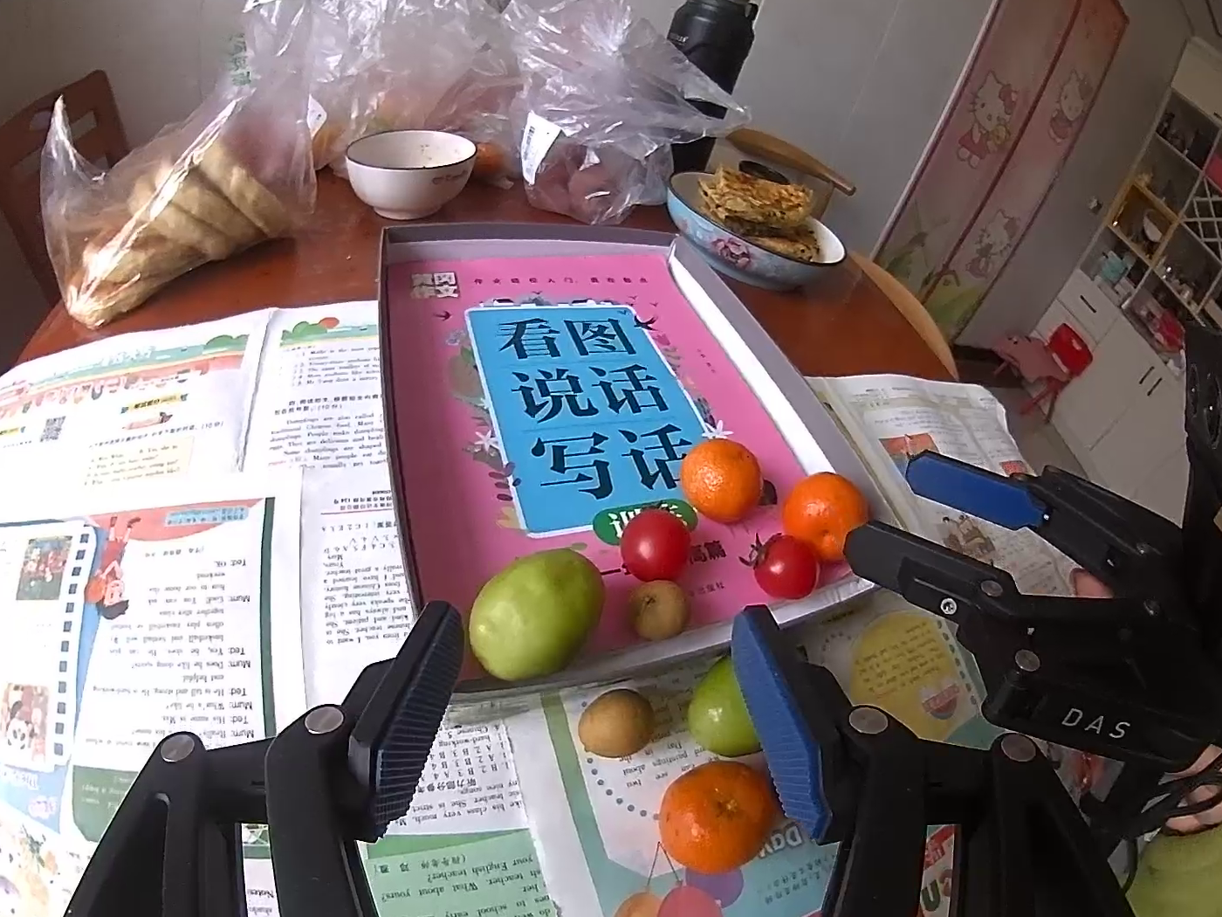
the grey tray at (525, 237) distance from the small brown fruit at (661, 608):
279 mm.
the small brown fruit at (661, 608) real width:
22 mm.
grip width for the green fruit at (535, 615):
51 mm.
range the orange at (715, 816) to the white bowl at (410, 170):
431 mm.
